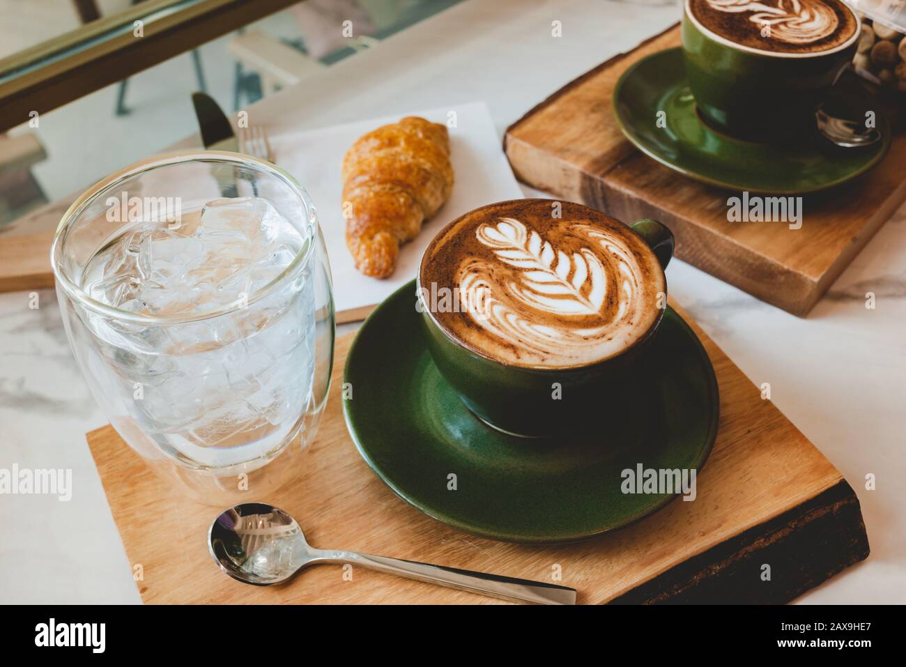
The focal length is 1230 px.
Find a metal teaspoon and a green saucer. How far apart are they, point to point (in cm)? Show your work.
Metal teaspoon: at (289, 552), depth ≈ 47.7 cm
Green saucer: at (520, 465), depth ≈ 48.7 cm
Offset across the image ≈ 9.6 cm
Depth offset = 48.7 - 47.7 = 1.0 cm
Total distance = √(offset across the image² + depth offset²) = √(9.6² + 1.0²) = 9.7 cm
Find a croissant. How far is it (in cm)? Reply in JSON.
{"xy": [393, 189], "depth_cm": 62.8}
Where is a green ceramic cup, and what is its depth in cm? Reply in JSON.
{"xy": [534, 386], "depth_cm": 45.2}
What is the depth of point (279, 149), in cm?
69.3
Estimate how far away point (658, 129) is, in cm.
64.6
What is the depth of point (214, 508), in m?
0.49
